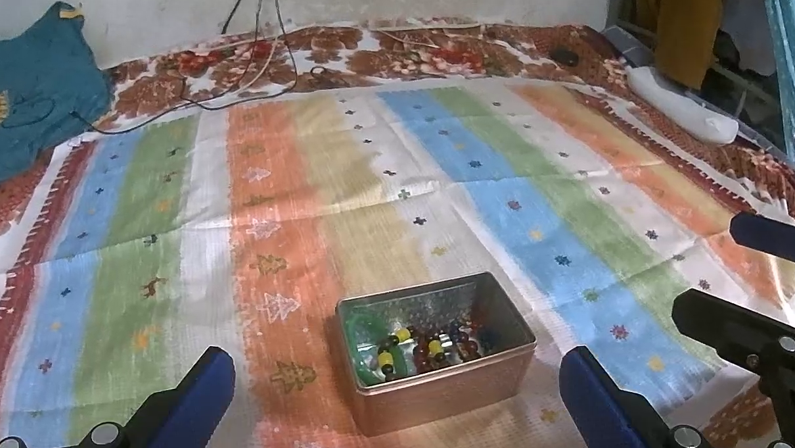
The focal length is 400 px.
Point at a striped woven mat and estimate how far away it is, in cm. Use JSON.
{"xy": [284, 214], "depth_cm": 50.3}
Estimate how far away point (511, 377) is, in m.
0.300
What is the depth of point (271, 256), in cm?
44.2
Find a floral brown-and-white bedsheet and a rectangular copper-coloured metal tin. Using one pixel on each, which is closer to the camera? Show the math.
Floral brown-and-white bedsheet: at (429, 50), depth: about 101.9 cm
Rectangular copper-coloured metal tin: at (442, 392), depth: about 28.1 cm
Depths: 28.1 < 101.9
Closer to the camera: rectangular copper-coloured metal tin
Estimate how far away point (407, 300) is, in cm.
34.4
